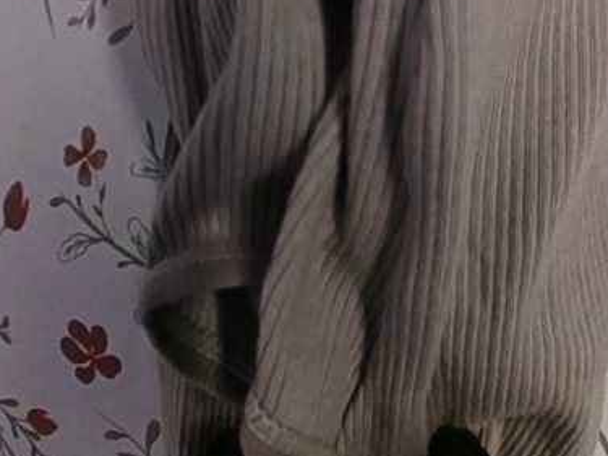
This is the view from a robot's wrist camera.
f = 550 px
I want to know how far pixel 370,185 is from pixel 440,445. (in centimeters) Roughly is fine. Somewhere around 5 cm.
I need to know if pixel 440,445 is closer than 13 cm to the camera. yes
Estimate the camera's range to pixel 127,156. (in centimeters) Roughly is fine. Approximately 11 cm.
